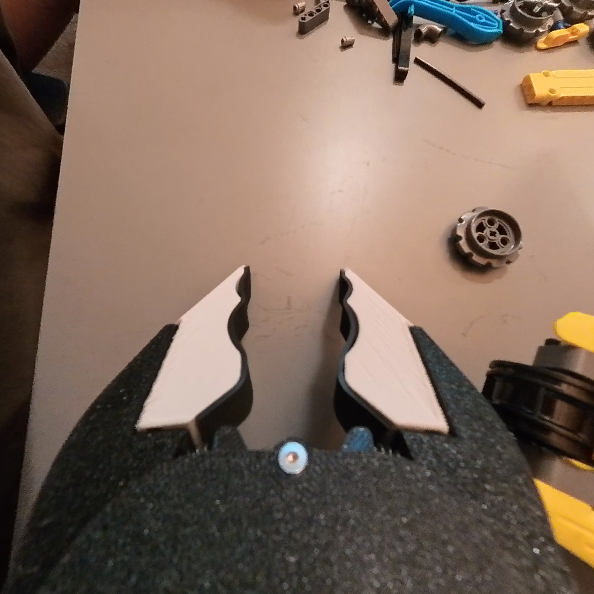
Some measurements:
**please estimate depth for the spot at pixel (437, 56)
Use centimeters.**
20cm.

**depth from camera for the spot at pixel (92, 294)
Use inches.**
6in.

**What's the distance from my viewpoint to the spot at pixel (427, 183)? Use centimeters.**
17cm.

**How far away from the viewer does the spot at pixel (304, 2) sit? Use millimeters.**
213mm.

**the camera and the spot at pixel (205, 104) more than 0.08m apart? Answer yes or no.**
Yes.

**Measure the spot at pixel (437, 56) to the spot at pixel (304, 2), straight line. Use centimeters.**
12cm.

